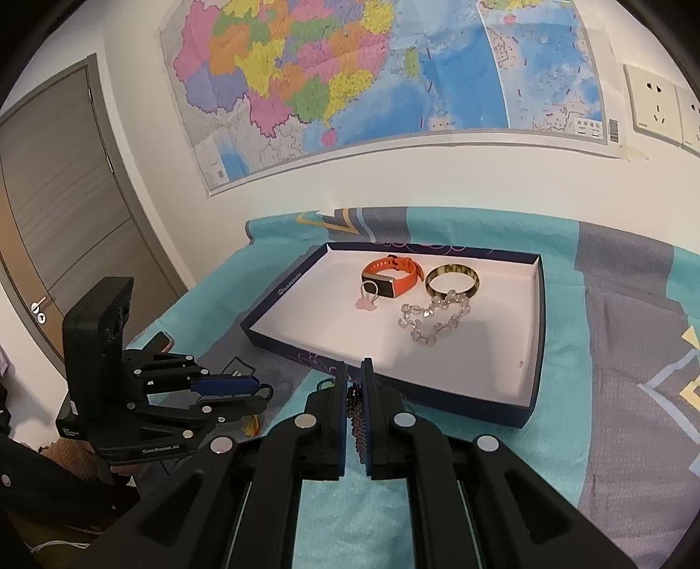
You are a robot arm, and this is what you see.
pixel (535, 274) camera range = 24.7 centimeters
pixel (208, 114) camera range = 47.0 centimeters
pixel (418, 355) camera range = 23.0 centimeters
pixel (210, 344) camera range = 33.3 centimeters
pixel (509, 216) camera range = 29.9 centimeters
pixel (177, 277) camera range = 128.3 centimeters
